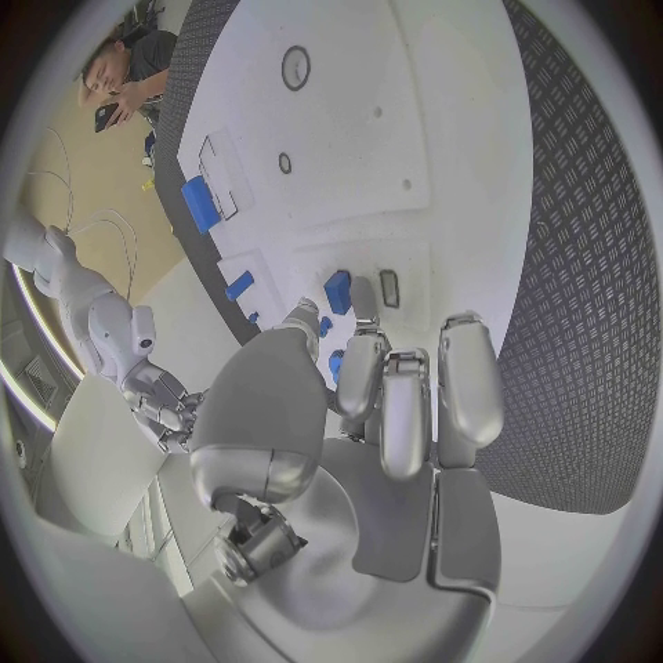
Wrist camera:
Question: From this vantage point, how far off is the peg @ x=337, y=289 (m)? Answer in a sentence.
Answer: The depth is 0.128 meters.

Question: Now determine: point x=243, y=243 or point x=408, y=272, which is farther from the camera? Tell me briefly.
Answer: Looks like point x=243, y=243.

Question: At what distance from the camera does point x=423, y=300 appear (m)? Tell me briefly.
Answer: Somewhere near 0.110 meters.

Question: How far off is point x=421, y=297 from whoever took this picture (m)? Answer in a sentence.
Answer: Point x=421, y=297 sits about 0.109 meters away.

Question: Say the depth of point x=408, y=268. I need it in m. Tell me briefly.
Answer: About 0.105 meters.

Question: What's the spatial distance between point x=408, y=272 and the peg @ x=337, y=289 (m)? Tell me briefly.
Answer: Just about 0.048 meters.

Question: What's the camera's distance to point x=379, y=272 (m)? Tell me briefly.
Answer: Approximately 0.119 meters.

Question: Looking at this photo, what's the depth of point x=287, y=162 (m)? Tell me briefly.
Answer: Approximately 0.106 meters.

